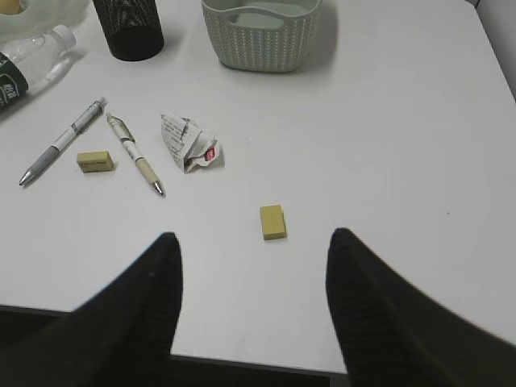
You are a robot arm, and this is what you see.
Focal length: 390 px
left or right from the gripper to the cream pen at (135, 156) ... Left.
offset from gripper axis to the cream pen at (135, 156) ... Left 12.7 centimetres, down 8.5 centimetres.
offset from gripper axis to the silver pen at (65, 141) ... Left 21.1 centimetres, down 7.7 centimetres.
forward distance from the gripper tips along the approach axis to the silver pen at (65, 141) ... 33.8 centimetres.
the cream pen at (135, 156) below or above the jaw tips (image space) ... Above.
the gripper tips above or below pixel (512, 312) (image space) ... Above.
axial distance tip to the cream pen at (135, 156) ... 31.2 centimetres.
